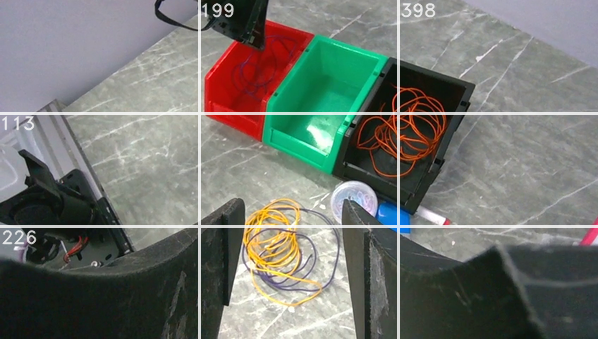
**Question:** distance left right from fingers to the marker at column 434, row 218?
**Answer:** That's 17.6 centimetres right.

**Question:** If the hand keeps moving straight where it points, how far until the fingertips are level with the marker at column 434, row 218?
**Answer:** 12.7 centimetres more.

